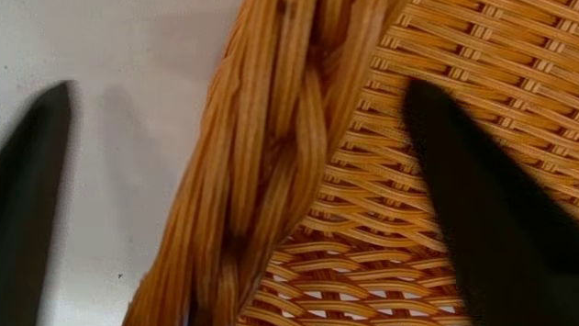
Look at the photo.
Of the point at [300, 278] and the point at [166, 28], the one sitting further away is the point at [300, 278].
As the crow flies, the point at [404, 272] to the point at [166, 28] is 0.11 m.
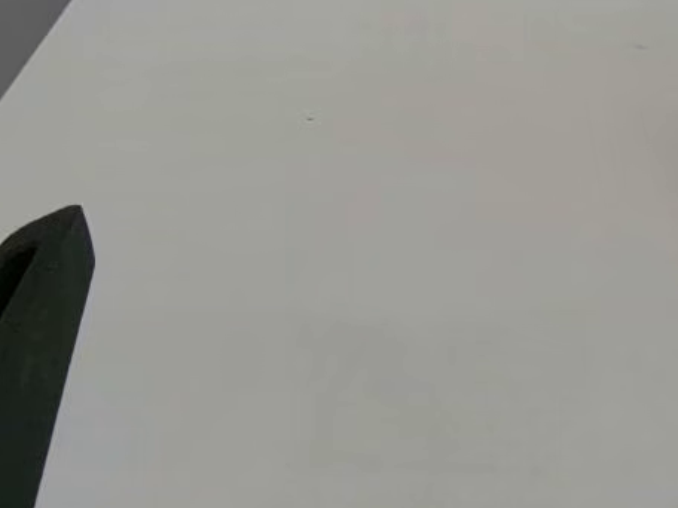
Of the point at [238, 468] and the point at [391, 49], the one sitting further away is the point at [391, 49].
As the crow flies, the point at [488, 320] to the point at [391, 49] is 0.24 m.
